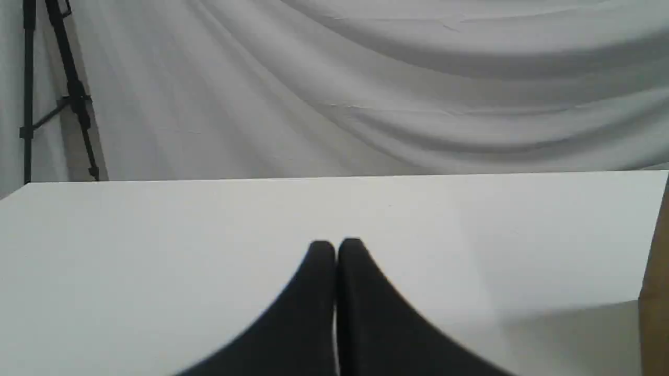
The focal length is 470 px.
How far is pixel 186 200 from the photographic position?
0.682 m

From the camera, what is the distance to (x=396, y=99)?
1326 mm

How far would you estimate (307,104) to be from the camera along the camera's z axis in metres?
1.384

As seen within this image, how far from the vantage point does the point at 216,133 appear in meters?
1.427

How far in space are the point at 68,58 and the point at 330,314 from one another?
157.7cm

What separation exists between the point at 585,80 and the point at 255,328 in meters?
1.345

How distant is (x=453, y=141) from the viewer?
134.9 cm

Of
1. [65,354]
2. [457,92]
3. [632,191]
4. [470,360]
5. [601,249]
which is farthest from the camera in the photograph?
[457,92]

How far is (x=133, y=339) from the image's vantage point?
424 millimetres

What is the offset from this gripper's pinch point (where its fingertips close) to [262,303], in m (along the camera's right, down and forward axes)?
(-0.066, 0.109, 0.337)

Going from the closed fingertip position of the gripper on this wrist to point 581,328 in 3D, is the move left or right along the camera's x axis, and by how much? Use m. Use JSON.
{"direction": "right", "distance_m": 0.215}

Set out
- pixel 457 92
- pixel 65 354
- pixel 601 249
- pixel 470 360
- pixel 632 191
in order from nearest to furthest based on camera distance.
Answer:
pixel 470 360
pixel 65 354
pixel 601 249
pixel 632 191
pixel 457 92

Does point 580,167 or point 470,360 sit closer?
point 470,360

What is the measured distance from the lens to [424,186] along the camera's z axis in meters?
0.678

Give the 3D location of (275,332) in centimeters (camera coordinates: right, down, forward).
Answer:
(-0.8, 2.7, 7.4)

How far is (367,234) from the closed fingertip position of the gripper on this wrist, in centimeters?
45.0

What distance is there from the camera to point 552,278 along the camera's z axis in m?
0.470

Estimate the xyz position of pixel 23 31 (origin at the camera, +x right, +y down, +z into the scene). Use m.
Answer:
(-0.835, -0.354, 1.298)

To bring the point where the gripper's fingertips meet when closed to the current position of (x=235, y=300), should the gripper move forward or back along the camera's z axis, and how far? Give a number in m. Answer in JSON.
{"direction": "forward", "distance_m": 0.344}

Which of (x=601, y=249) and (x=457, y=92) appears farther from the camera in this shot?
(x=457, y=92)

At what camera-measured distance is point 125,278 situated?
1.673 feet

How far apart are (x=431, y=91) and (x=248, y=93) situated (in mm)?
527

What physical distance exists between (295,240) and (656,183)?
1.637 feet

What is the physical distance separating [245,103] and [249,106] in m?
0.015

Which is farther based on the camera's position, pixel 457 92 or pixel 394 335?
pixel 457 92

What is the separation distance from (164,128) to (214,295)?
1061 millimetres

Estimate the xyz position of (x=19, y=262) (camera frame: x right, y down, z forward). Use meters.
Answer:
(-0.361, 0.119, 0.553)
